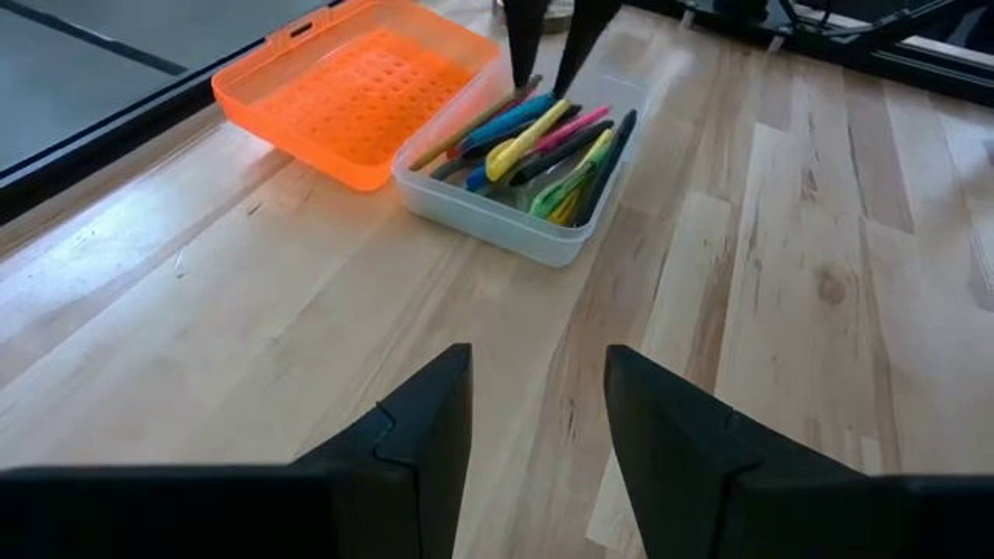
what's the forward distance to the pink pen at pixel [595, 115] from the fingertips along the tool axis
I need it in cm. No need to be exact.
The pink pen at pixel [595, 115] is 34 centimetres ahead.
Is the pink pen at pixel [595, 115] rightward of where the gripper currently is? Answer yes or no.
yes
Where is the pink pen at pixel [595, 115] vertically relative to where my hand is pointing, in the wrist camera image (cm)? No need to be exact.
Jog 4 centimetres up.
